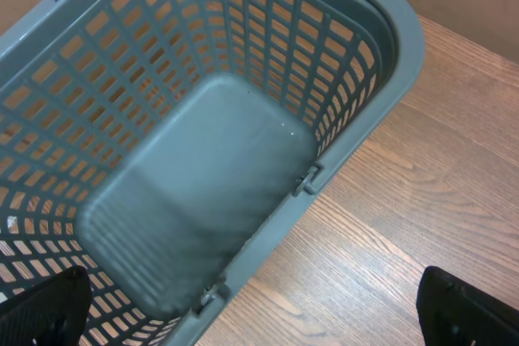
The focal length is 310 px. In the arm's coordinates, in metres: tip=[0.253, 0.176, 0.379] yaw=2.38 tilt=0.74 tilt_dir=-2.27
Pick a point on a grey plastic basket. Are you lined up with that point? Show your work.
Grey plastic basket: at (363, 66)
Spot straight below the gripper: (255, 274)
Gap right in the picture ≈ 0.095 m
Gap up in the picture ≈ 0.178 m
Picture right, in the arm's axes = (cos(yaw), sin(yaw)) = (cos(2.38), sin(2.38)) = (-0.724, 0.690)
Picture up, in the arm's axes = (-sin(yaw), cos(yaw)) = (-0.690, -0.724)
Move = gap right · picture right + gap up · picture up = 0.095 · (-0.724, 0.690) + 0.178 · (-0.690, -0.724) = (-0.192, -0.063) m
New position = tip + move = (0.253, 0.176) + (-0.192, -0.063) = (0.061, 0.113) m
Distance to move = √((-0.192)² + (-0.063)²) = 0.202 m
Lined up (within 0.02 m)? 0.202 ≥ 0.02, so no
